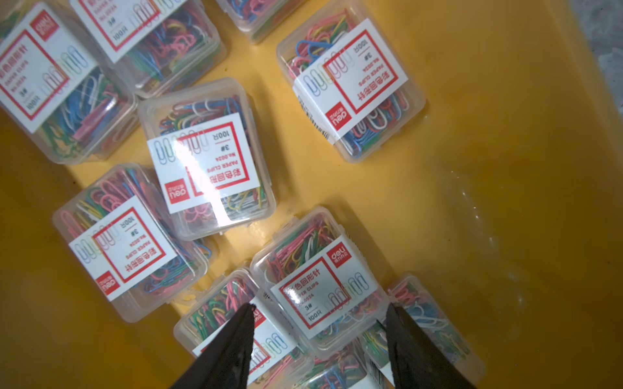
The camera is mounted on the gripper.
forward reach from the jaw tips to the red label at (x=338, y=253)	3 centimeters.
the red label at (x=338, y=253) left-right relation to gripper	Right.
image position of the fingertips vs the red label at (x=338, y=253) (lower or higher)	Lower.
